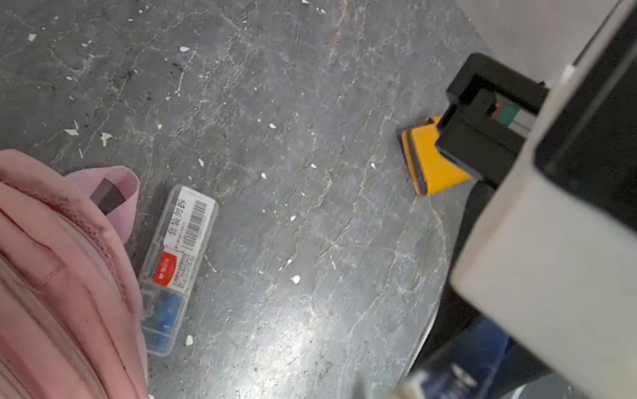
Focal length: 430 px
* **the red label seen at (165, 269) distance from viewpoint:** 32.9 cm
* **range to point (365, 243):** 46.2 cm
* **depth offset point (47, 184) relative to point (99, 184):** -6.1 cm
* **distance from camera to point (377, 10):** 55.6 cm
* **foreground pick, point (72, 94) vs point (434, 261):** Point (72, 94)
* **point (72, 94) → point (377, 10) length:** 37.3 cm
